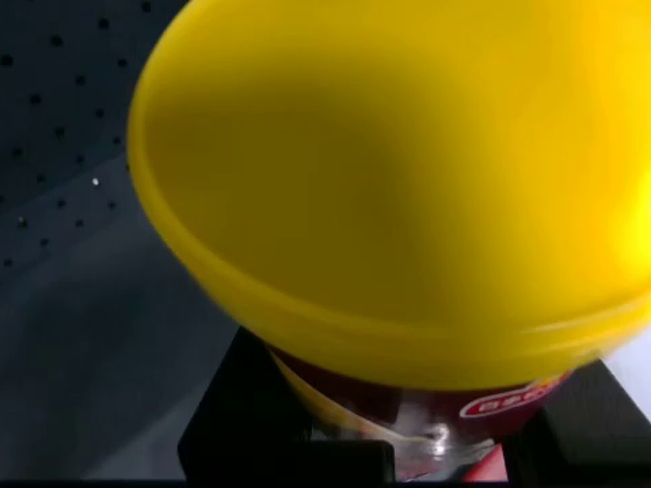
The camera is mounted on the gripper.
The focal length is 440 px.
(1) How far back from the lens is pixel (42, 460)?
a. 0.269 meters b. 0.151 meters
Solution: a. 0.269 meters
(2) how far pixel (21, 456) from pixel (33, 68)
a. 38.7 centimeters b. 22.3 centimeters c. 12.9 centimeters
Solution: b. 22.3 centimeters
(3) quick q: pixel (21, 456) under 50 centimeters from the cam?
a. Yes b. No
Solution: a. Yes
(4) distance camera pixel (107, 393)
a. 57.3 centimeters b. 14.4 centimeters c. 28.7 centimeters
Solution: c. 28.7 centimeters
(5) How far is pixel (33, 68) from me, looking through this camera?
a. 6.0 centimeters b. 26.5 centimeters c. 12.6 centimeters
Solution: b. 26.5 centimeters
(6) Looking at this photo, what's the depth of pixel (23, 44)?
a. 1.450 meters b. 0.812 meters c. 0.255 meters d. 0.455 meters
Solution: c. 0.255 meters
